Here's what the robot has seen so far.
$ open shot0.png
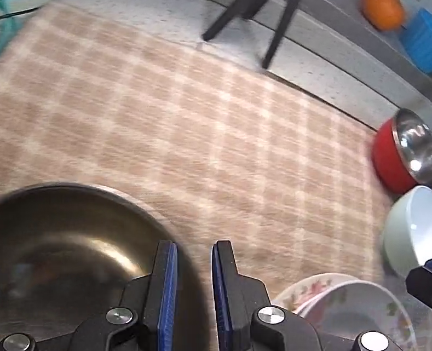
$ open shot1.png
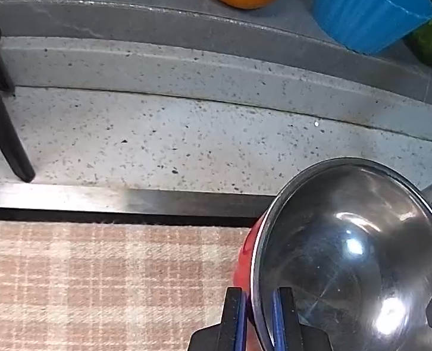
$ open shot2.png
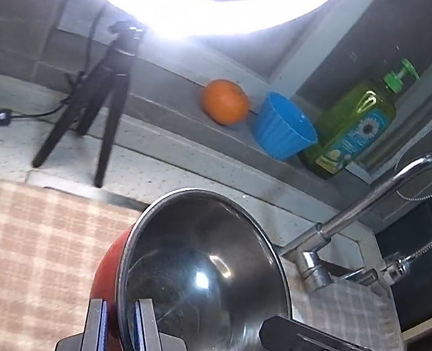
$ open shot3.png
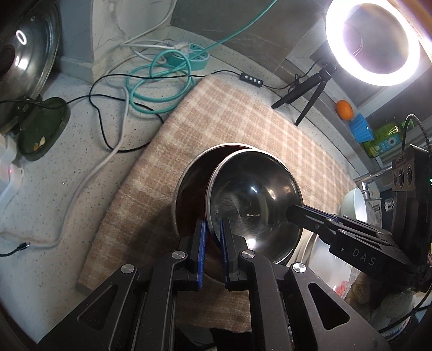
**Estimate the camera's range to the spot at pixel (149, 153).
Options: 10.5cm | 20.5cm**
20.5cm

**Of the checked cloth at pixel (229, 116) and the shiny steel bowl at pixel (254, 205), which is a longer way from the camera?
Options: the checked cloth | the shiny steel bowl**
the checked cloth

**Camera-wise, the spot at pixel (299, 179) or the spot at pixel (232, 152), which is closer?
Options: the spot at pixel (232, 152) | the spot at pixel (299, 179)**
the spot at pixel (232, 152)

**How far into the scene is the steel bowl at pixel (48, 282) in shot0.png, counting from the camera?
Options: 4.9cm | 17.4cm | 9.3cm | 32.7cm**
17.4cm

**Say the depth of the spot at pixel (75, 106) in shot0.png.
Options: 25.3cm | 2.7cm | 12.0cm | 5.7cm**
25.3cm

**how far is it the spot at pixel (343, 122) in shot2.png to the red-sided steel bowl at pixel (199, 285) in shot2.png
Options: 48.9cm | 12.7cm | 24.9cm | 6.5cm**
48.9cm

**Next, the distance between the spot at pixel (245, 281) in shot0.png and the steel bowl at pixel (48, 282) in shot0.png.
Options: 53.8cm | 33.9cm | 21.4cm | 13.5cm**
13.5cm

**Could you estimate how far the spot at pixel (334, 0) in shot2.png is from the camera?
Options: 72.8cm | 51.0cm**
51.0cm

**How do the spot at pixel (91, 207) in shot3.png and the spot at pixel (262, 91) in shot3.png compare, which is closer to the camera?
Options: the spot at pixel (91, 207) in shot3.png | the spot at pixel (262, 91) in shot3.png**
the spot at pixel (91, 207) in shot3.png

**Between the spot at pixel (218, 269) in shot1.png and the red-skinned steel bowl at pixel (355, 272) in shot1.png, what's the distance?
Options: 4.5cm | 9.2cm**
9.2cm

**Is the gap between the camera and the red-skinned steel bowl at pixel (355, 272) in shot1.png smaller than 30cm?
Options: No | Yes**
Yes

